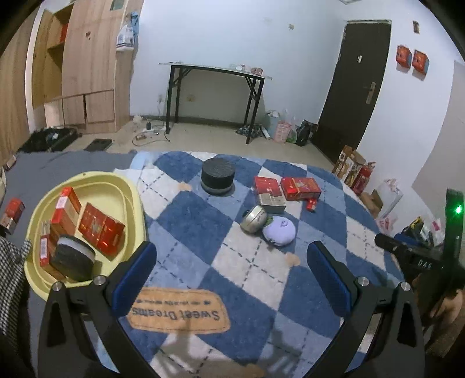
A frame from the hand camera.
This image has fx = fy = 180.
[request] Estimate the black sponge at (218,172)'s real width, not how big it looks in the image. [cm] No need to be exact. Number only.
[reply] 6
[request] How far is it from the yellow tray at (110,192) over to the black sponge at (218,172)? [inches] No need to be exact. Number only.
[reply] 9
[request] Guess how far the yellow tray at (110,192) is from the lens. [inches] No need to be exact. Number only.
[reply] 12
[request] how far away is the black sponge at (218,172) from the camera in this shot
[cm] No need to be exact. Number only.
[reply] 35
